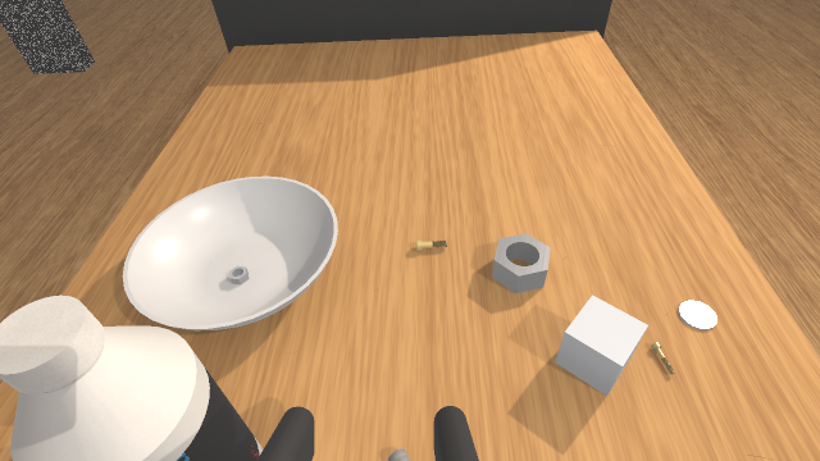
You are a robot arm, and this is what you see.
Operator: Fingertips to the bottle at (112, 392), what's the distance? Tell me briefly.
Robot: About 93 mm from the bottle at (112, 392).
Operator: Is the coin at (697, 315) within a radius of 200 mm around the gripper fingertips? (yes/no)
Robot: no
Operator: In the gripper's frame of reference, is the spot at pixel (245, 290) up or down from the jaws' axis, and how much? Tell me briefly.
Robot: Go 16 mm up.
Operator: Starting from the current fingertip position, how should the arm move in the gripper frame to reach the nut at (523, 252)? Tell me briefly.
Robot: Should be 103 mm right, 44 mm up and 202 mm forward.
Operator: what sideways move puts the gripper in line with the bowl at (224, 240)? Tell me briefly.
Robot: Close to 142 mm left.
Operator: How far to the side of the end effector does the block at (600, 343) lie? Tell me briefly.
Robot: My estimate is 125 mm right.
